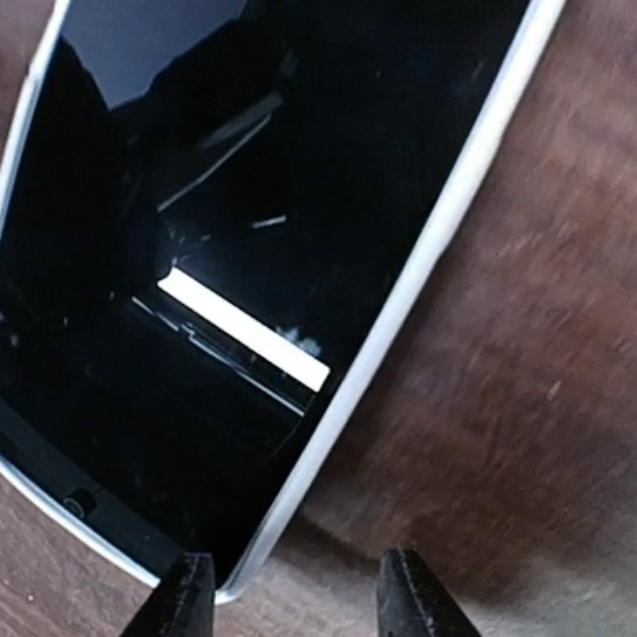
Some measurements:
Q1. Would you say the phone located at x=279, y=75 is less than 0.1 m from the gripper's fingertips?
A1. Yes.

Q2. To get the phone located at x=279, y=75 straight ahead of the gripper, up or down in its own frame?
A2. Up.

